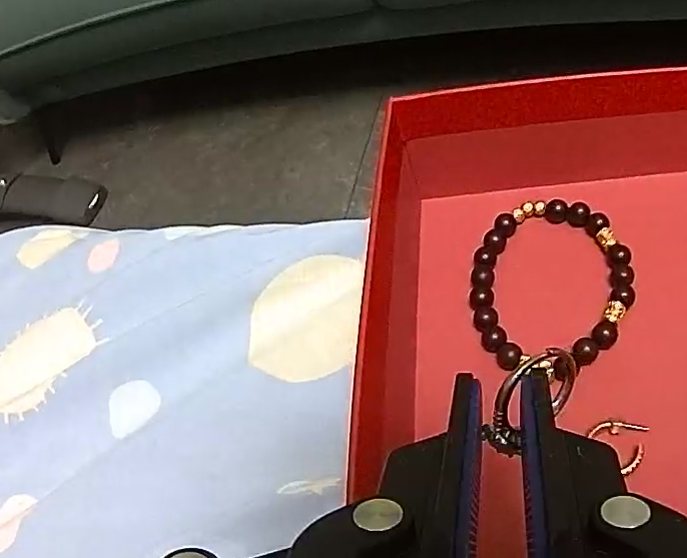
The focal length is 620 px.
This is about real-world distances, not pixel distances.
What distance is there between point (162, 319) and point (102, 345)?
0.100 ft

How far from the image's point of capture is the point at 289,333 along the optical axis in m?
0.22

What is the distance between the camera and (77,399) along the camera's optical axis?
230 millimetres

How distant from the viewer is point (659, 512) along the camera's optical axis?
71 mm

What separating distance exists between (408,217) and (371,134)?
0.72m

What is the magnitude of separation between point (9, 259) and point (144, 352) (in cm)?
13.6

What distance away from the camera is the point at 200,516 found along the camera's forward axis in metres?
0.19

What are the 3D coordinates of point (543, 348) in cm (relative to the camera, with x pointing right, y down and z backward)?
(6.1, 2.2, -18.3)

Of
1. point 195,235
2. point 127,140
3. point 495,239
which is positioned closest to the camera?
point 495,239

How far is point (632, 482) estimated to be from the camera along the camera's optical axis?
15.1 centimetres

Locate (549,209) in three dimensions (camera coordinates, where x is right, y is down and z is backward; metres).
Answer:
(0.071, -0.024, -0.208)

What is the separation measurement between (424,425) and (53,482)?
0.14 meters

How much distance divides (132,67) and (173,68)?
68mm

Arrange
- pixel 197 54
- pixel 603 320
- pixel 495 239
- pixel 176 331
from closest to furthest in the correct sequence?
pixel 603 320 < pixel 495 239 < pixel 176 331 < pixel 197 54

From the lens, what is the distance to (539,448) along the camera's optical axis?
0.09 m

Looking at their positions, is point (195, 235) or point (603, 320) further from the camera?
point (195, 235)

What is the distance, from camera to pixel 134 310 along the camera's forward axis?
24.9 centimetres

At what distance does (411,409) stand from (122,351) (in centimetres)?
12.3

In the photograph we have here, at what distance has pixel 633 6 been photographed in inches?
23.42

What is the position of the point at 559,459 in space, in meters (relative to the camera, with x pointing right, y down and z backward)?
(0.031, 0.027, -0.086)

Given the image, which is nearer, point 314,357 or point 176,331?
point 314,357

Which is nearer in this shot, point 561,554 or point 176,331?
point 561,554

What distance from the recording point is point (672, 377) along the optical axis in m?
0.16
